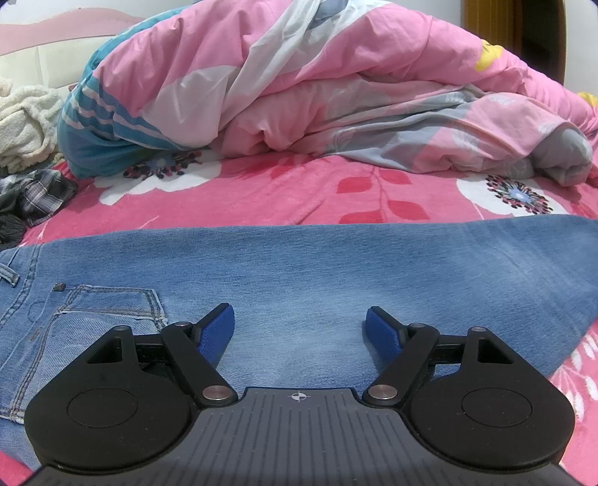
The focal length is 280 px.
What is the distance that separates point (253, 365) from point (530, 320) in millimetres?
188

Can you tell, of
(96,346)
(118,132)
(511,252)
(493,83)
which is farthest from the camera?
(493,83)

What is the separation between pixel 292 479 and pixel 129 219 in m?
0.310

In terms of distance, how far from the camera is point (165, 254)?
19.6 centimetres

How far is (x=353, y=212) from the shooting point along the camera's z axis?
28.3 centimetres

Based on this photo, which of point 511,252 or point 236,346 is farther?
point 511,252

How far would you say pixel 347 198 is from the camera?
30.7 centimetres

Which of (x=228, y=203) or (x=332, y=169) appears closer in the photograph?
(x=228, y=203)

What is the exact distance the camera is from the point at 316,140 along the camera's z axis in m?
0.394

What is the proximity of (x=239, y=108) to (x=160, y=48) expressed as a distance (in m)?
0.135

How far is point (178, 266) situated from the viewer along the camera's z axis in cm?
19.0

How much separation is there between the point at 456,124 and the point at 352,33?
0.202 meters

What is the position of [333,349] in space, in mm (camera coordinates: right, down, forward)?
(18, 54, 140)

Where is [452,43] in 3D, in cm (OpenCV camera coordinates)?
(24.5, -32.5, 30.9)

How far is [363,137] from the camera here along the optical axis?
0.383m

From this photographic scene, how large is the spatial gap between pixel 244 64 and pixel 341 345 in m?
0.309

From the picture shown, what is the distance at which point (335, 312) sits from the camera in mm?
163

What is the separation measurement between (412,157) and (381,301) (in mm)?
282

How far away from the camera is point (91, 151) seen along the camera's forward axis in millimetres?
289

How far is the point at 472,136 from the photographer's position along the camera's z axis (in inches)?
13.47

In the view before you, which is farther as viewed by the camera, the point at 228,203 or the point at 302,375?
the point at 228,203

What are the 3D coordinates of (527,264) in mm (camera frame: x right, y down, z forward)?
(210, 17, 195)

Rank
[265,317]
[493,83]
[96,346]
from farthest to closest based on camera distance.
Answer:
1. [493,83]
2. [265,317]
3. [96,346]
